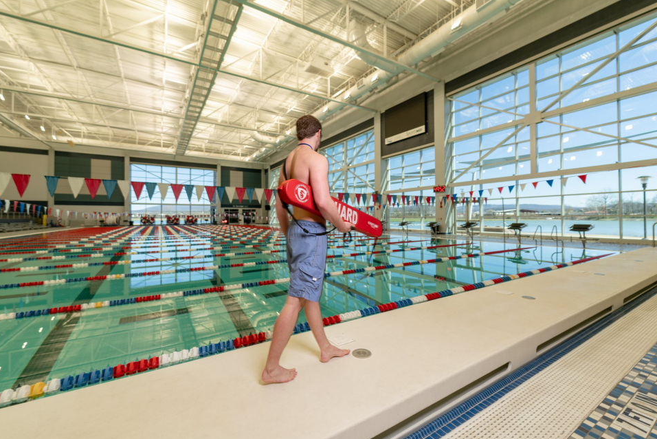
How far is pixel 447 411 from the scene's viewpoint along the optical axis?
130cm

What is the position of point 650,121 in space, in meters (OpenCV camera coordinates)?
(9.36, -2.85, 7.86)

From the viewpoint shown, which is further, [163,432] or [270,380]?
[270,380]

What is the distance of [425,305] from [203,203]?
27.6 m

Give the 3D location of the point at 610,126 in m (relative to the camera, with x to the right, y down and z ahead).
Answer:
(8.87, -2.93, 8.54)

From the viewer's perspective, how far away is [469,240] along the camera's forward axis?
9996mm

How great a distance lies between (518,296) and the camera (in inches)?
101

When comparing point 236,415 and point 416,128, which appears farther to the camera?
point 416,128

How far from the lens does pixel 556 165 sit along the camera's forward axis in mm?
9709

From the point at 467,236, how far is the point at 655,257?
6.13m

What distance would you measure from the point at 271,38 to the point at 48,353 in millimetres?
11907

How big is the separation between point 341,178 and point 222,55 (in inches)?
445

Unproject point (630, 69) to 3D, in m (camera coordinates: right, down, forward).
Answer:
(8.84, -4.40, 7.90)

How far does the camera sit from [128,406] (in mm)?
1168

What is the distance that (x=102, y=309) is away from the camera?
9.85 ft

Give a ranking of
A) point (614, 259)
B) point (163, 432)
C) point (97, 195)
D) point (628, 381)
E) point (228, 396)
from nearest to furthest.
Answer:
point (163, 432), point (228, 396), point (628, 381), point (614, 259), point (97, 195)

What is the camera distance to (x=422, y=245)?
335 inches

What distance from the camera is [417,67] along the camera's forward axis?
1276 centimetres

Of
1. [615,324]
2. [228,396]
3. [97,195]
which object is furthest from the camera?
[97,195]

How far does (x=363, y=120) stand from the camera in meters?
16.6

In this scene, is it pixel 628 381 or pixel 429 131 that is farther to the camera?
pixel 429 131

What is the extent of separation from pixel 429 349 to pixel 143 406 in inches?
53.9

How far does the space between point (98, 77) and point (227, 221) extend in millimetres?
15878
